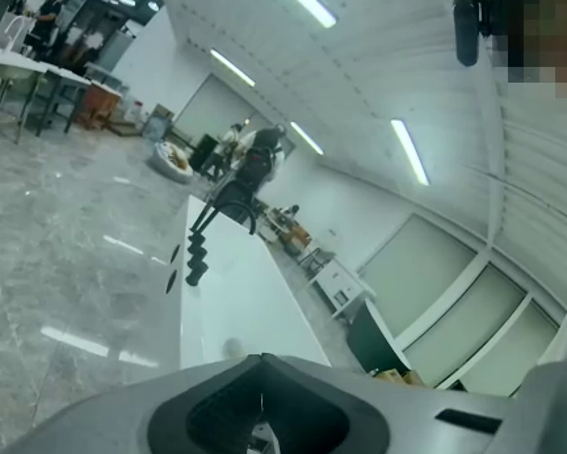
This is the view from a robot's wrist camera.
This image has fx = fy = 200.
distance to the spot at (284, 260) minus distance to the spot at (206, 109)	-1.1 m
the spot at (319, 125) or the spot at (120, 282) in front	the spot at (120, 282)
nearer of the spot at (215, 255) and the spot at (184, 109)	the spot at (215, 255)
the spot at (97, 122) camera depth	2.6 m
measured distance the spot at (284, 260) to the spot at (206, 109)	4.9 m
